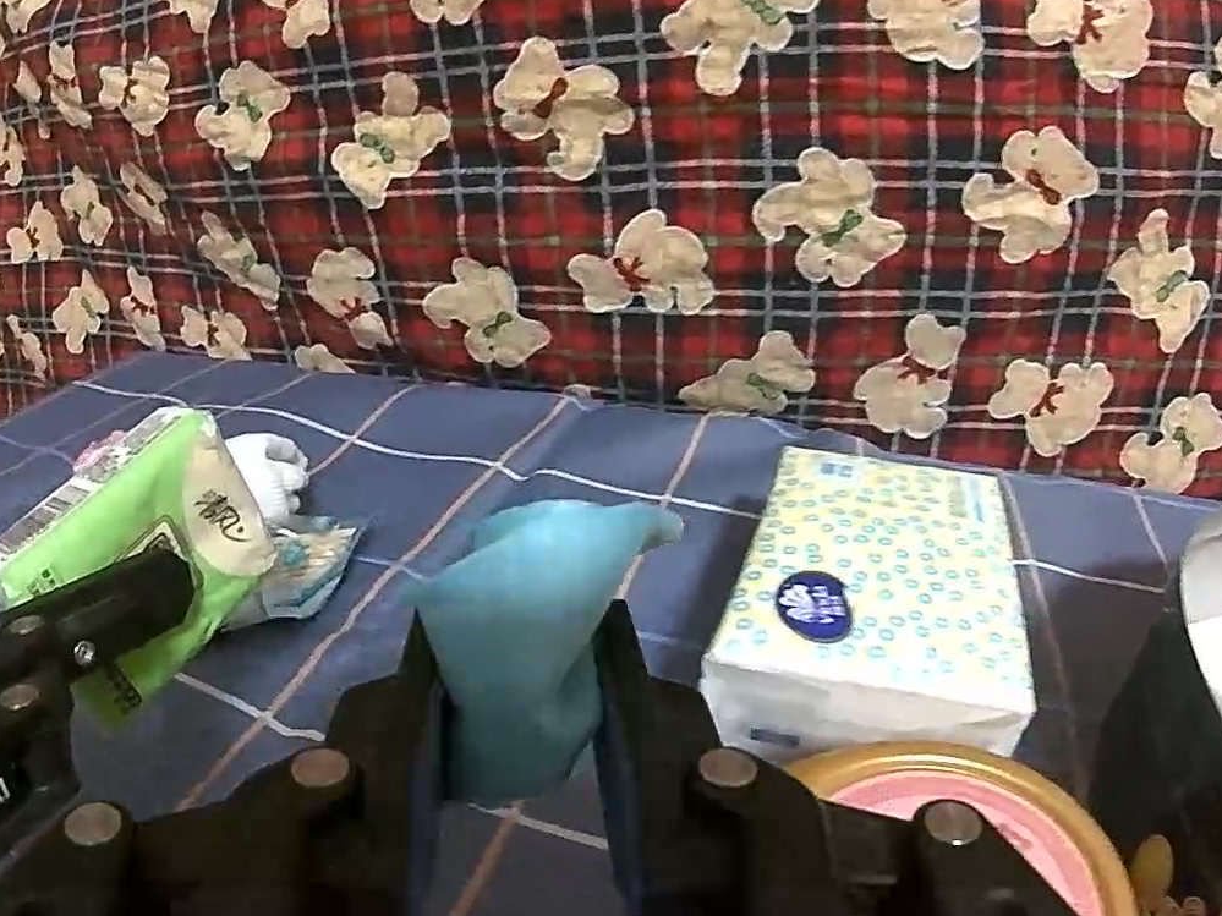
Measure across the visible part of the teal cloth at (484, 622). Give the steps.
Real size ≈ 2.9 cm
Endpoints: (410, 592), (599, 670)
Apparent size = √((599 - 410)² + (670 - 592)²) = 204 px
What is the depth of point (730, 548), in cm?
30.6
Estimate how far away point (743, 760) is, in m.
0.078
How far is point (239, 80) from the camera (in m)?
0.411
